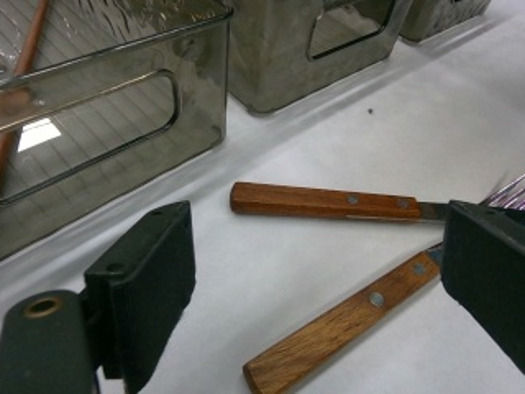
### How far away does the fork located at column 291, row 358 sit from the point where this was shot?
1. 135 mm
2. 279 mm
1. 135 mm

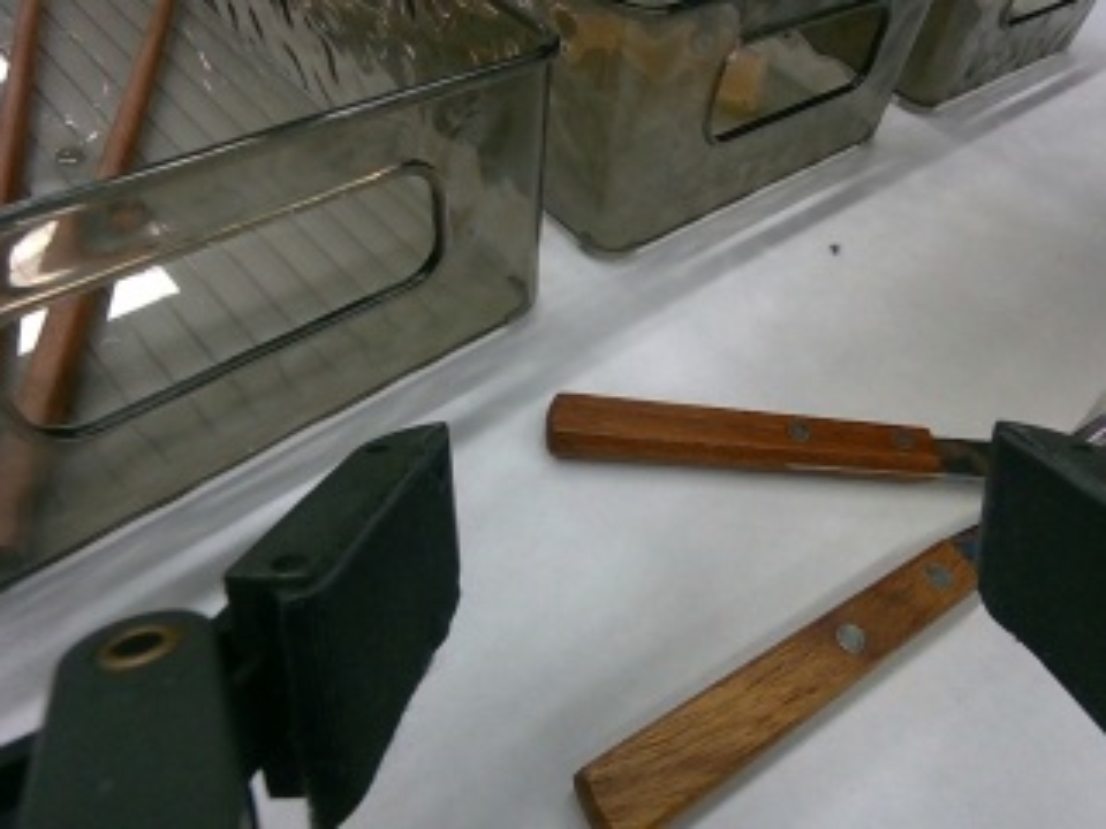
### How far away does the handle located at column 603, row 426 sit from the point where this was shot?
1. 181 mm
2. 318 mm
3. 103 mm
4. 58 mm
1. 181 mm

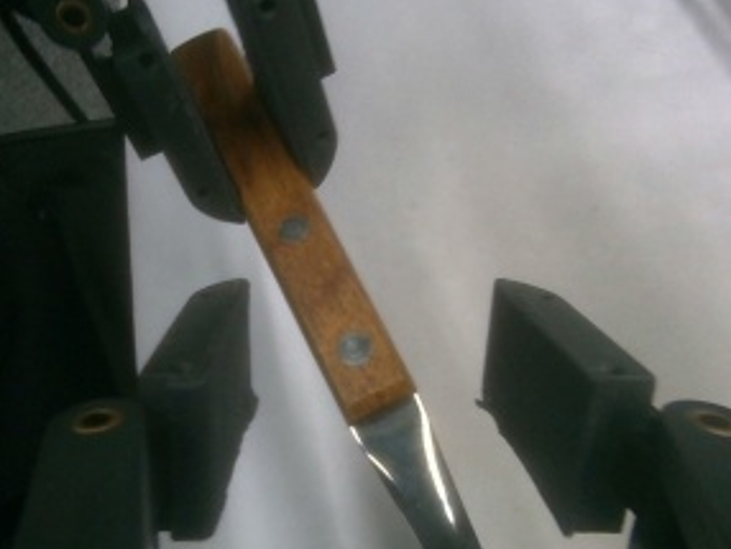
### How far away does the wooden handle located at column 361, row 366 sit from the point where this was shot?
1. 91 mm
2. 44 mm
3. 21 mm
1. 91 mm

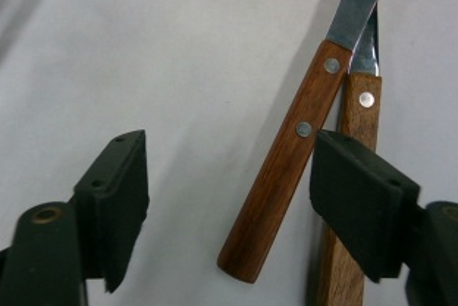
### How far away does the riveted brown wooden handle located at column 244, row 252 sit from the point where this was shot?
1. 216 mm
2. 125 mm
3. 374 mm
4. 647 mm
2. 125 mm

